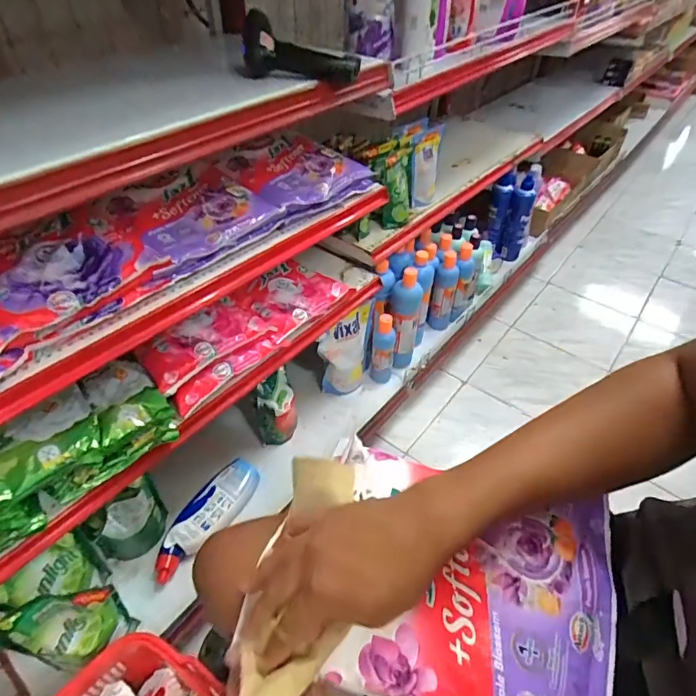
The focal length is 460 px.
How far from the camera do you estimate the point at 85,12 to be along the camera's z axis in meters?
0.69

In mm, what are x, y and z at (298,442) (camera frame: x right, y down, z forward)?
(-106, 204, 987)

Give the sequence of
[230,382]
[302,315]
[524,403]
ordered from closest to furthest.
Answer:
1. [230,382]
2. [302,315]
3. [524,403]

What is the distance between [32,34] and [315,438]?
831 millimetres

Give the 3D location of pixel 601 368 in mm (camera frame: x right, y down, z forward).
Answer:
(727, 60, 1317)

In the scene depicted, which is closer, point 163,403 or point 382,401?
point 163,403

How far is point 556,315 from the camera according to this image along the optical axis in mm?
1472

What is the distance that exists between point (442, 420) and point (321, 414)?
334 mm

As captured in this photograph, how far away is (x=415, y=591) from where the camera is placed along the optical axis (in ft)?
0.99

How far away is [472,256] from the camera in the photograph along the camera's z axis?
1.22m

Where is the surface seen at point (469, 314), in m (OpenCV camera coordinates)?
(0.347, -0.095, 1.313)

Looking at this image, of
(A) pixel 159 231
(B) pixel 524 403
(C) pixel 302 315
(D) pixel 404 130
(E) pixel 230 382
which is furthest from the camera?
(B) pixel 524 403

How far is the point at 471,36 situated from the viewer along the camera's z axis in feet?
2.92

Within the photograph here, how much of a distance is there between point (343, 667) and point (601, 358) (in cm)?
128.0

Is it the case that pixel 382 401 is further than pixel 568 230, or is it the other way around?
pixel 568 230

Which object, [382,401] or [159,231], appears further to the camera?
[382,401]

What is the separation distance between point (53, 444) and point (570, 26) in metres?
1.47

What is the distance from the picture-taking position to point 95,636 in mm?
650

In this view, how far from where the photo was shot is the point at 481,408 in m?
1.22

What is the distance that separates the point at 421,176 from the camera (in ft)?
3.43

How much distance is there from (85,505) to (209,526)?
0.24 meters

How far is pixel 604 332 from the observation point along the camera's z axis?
4.731ft

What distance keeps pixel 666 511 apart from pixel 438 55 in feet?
2.73
